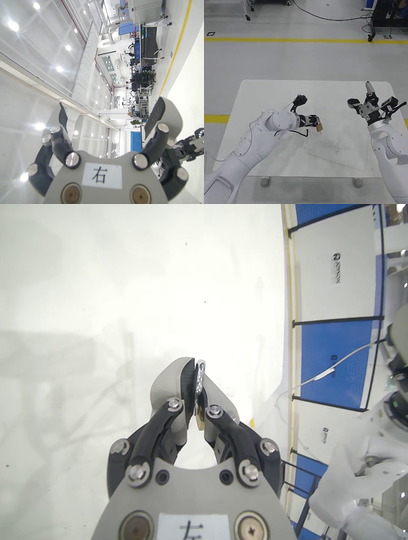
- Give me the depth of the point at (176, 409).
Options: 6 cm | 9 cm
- 9 cm
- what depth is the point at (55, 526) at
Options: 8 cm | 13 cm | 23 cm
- 13 cm
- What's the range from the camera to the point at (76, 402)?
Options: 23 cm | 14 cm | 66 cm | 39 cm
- 14 cm
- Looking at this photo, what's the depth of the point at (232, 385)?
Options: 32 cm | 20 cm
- 32 cm
